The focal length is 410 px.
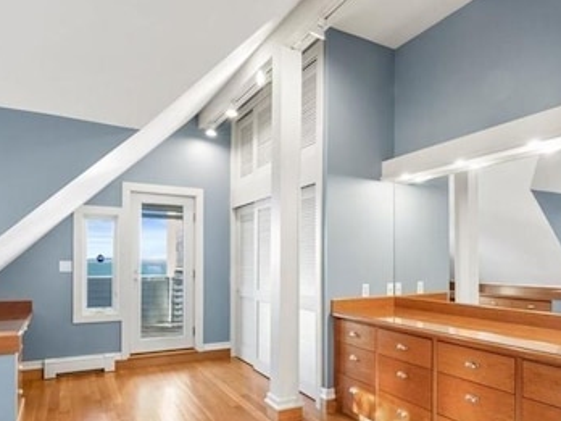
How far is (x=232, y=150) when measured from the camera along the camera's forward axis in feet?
19.6

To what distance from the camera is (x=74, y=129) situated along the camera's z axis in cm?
283

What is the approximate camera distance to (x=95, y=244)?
205 inches

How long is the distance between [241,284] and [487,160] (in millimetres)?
3605

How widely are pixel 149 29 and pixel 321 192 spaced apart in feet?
6.23

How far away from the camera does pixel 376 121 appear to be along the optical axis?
155 inches

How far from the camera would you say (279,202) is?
138 inches

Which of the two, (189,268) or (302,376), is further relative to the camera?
(189,268)

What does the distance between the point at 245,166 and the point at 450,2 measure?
3.04 m

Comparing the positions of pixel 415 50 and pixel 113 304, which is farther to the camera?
pixel 113 304

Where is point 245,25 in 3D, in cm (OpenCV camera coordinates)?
(-18, -105, 257)

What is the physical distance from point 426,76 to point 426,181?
90cm

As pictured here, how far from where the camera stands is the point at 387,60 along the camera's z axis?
13.3ft

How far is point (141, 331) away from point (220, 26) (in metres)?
4.11

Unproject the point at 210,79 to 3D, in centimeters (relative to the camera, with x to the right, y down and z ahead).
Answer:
(-59, -111, 389)

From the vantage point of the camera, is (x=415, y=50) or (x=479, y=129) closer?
(x=479, y=129)

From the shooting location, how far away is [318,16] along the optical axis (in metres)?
3.17

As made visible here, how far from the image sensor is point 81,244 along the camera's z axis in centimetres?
510

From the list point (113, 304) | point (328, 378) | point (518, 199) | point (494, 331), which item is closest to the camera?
point (494, 331)

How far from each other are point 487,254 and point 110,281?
169 inches

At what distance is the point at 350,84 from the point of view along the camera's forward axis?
3.86 m

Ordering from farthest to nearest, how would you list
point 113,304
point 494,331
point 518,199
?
point 113,304 > point 518,199 > point 494,331

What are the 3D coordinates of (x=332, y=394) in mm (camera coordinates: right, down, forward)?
(469, 1631, 3450)
